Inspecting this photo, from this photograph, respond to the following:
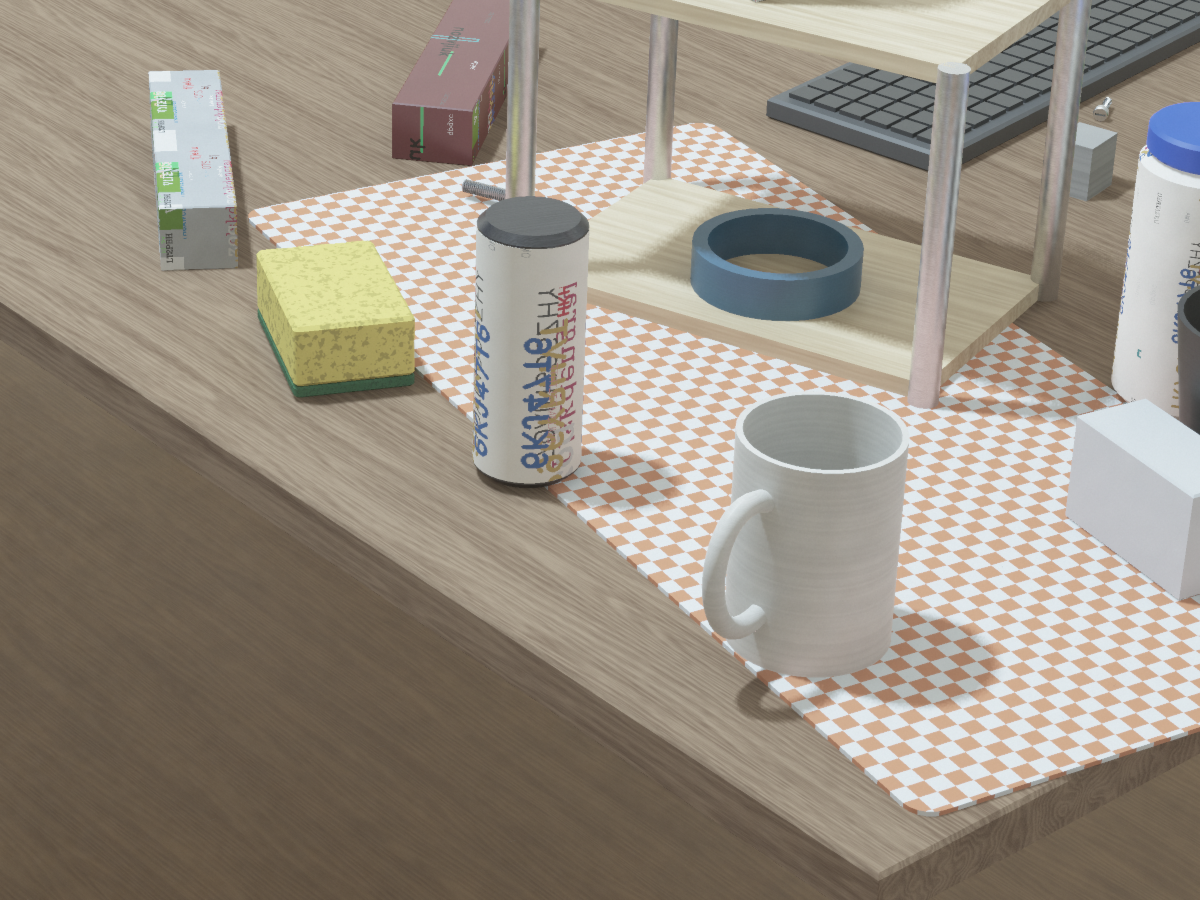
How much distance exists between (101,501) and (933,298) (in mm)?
1664

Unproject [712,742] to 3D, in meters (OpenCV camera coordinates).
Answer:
(0.048, 0.124, 1.354)

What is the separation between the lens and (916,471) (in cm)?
156.6

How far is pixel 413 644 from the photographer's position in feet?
9.541

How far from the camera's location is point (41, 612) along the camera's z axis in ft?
9.627

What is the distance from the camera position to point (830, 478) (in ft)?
4.428

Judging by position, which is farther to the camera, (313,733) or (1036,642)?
(313,733)

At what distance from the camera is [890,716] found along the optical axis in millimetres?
1372

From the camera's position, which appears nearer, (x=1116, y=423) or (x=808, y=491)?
(x=808, y=491)

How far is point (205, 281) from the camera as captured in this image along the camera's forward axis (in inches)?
68.18

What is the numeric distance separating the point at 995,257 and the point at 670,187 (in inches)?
7.54

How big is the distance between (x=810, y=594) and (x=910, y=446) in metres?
0.230

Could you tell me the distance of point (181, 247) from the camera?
1.736 m

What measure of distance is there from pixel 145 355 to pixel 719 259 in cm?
30.7

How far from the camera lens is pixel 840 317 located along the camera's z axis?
169.2 cm

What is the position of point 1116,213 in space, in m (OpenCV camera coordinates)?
(0.301, -0.138, 1.854)

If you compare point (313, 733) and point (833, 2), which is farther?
point (313, 733)

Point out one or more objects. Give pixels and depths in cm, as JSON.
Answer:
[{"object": "can", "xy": [529, 340], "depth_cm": 149.5}, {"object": "mug", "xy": [810, 535], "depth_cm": 136.3}]
